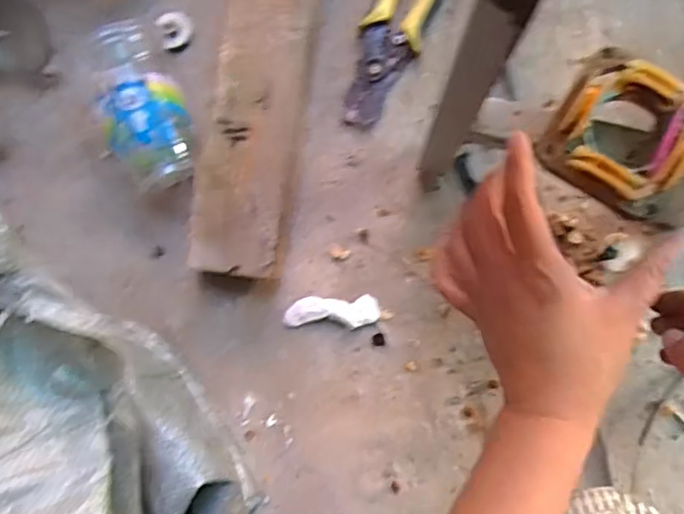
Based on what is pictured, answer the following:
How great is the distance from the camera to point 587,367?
33.3 centimetres

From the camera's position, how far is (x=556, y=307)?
0.336 meters

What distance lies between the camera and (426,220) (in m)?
0.527

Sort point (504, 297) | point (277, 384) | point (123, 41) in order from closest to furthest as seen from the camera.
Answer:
1. point (504, 297)
2. point (123, 41)
3. point (277, 384)

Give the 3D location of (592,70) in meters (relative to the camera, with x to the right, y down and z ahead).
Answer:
(0.145, -0.107, 0.365)

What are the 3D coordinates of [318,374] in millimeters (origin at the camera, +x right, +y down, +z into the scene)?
(-19, 99, 525)

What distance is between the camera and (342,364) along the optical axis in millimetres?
523

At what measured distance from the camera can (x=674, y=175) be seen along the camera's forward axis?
14.24 inches

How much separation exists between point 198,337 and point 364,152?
8.24 inches

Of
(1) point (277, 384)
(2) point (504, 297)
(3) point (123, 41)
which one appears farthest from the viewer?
(1) point (277, 384)

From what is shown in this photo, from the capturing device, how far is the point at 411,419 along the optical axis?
1.706 feet

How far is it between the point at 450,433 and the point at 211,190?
0.277m

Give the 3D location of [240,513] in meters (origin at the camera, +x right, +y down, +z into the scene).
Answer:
(-0.080, 0.200, 0.483)

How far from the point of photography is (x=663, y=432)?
0.503m

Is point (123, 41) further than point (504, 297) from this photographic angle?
Yes

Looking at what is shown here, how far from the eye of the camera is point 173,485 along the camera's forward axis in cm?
44.4

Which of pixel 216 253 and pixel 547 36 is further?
pixel 547 36

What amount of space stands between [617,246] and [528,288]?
0.198 m

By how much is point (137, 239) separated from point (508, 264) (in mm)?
330

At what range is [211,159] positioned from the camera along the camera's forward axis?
0.485m

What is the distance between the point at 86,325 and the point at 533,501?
0.269m

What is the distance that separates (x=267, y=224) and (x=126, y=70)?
0.153 m
